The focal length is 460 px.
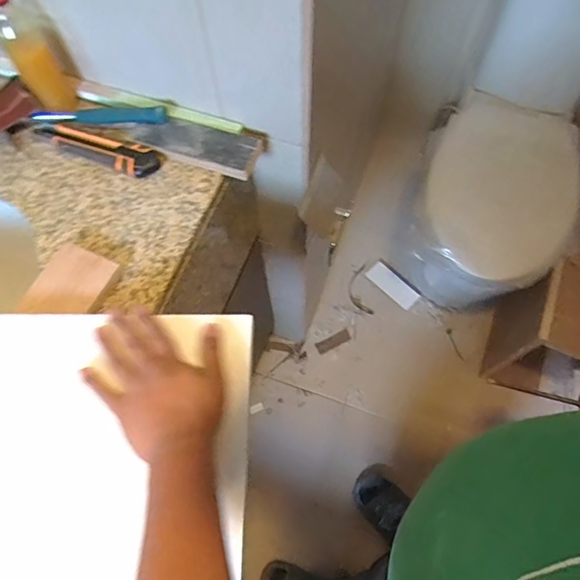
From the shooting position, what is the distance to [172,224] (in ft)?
1.931

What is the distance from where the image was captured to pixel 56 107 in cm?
65.4

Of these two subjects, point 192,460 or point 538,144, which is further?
point 538,144

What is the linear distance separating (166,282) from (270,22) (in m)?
0.312

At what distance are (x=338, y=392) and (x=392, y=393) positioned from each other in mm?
163

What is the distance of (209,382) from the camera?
1.427 feet

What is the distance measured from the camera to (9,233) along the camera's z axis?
31.70 inches

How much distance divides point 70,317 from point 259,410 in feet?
3.031

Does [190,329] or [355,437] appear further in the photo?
[355,437]

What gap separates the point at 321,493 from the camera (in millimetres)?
1275

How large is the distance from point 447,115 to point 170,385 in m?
1.521

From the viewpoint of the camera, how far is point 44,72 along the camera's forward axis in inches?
24.68

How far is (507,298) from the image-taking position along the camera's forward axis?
53.97 inches

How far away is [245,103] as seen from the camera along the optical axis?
2.019ft

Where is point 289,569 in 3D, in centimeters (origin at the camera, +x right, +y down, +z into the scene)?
(-0.2, 71.0, 115.8)

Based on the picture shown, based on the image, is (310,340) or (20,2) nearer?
(20,2)

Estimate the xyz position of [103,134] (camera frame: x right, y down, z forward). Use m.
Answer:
(-0.261, -0.219, 0.641)

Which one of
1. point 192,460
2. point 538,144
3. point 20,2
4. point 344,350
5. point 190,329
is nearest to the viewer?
point 192,460

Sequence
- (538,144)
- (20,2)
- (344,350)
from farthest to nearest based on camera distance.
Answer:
(344,350) > (538,144) > (20,2)

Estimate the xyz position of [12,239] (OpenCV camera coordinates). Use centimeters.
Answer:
(-48.5, -8.8, 79.9)

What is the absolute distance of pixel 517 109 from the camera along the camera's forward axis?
1.153 m

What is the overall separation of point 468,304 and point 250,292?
2.195 ft

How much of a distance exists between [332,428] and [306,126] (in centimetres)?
97.0
